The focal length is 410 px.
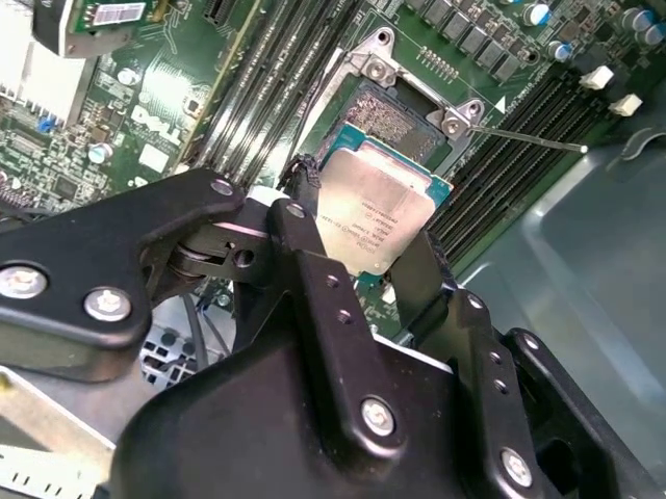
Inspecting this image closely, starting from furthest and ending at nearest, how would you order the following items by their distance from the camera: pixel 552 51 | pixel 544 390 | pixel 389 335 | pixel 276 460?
pixel 389 335 > pixel 552 51 > pixel 544 390 > pixel 276 460

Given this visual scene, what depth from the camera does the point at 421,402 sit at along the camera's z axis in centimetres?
8.1

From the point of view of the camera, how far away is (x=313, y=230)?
0.110 metres

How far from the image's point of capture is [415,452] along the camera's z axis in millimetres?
70

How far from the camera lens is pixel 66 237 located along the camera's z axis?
0.231ft

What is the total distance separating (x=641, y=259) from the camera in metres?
0.160

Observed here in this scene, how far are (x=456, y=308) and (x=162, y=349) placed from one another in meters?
0.252

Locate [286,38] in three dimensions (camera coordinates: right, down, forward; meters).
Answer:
(-0.020, -0.094, 0.186)

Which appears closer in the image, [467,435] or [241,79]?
[467,435]

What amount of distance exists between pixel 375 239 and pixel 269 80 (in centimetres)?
9.7

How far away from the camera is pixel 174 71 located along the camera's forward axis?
197 millimetres

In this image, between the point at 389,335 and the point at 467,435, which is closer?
the point at 467,435

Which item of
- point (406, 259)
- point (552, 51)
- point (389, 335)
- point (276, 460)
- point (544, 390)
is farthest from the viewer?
point (389, 335)

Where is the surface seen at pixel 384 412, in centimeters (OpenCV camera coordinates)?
(0.8, 2.6, 6.5)

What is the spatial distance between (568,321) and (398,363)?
0.401ft

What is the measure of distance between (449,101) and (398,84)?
0.087 feet

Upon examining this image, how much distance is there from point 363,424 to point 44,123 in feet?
0.766

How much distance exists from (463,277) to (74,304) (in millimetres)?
224

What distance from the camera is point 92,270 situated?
0.067 m

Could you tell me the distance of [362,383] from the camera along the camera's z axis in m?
0.068

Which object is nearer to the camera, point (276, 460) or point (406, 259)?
point (276, 460)

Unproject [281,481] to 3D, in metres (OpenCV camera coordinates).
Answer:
(-0.007, 0.032, 0.055)

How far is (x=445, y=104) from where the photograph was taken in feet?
0.649
